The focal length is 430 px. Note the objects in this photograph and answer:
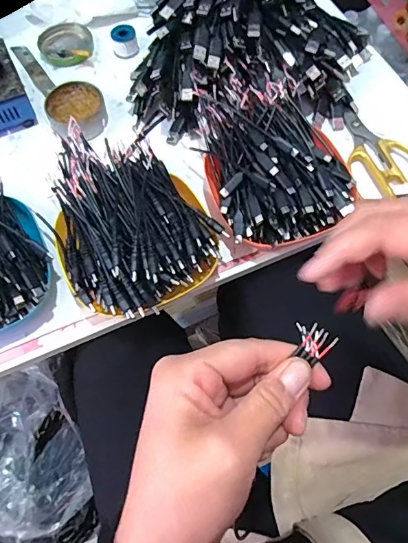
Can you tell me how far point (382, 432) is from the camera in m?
0.403

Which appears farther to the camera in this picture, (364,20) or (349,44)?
(364,20)

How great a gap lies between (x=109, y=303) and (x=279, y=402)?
19.5cm

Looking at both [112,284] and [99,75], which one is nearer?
[112,284]

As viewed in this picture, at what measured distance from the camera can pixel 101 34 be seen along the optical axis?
0.546 metres

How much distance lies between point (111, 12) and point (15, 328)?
417 mm

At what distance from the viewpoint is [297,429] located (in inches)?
8.41

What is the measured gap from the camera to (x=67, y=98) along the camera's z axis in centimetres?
48.6

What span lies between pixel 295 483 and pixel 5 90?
0.488m

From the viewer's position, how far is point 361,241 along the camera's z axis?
0.687 ft

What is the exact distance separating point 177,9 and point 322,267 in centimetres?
37.9

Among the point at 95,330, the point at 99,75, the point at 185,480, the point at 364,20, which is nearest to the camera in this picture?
the point at 185,480

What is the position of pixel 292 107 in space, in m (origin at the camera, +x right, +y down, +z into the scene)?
(0.090, -0.166, 0.439)

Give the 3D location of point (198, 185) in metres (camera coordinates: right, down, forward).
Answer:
(-0.006, -0.093, 0.466)

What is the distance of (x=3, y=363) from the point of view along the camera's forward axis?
0.386 meters

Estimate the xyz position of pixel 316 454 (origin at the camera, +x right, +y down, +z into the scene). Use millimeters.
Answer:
(108, 175, 414)

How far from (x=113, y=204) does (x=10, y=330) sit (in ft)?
0.478

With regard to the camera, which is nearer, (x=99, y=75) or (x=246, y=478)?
(x=246, y=478)

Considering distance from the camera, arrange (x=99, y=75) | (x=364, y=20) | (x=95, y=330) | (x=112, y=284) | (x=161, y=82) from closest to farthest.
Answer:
(x=112, y=284), (x=95, y=330), (x=161, y=82), (x=99, y=75), (x=364, y=20)

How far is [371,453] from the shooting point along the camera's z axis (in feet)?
1.305

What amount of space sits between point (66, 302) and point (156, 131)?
215 mm

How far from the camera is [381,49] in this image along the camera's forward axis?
3.083 ft

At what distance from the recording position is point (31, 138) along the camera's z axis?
1.596 ft
